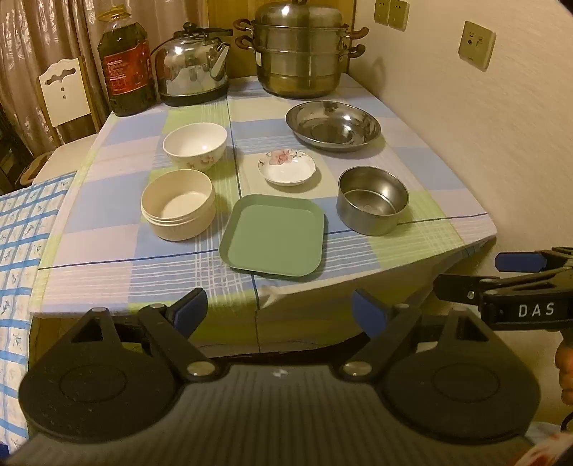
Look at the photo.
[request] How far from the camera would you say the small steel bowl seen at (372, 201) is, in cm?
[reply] roughly 43.8 cm
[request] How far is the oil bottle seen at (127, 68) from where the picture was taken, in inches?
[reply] roughly 22.2 in
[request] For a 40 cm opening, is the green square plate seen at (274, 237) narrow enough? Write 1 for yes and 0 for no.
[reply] 1
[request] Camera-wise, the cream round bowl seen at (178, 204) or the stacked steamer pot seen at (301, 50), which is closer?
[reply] the cream round bowl
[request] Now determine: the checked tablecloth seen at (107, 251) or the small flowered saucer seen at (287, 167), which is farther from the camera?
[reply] the small flowered saucer
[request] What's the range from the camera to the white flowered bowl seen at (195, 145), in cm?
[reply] roughly 50.9 cm
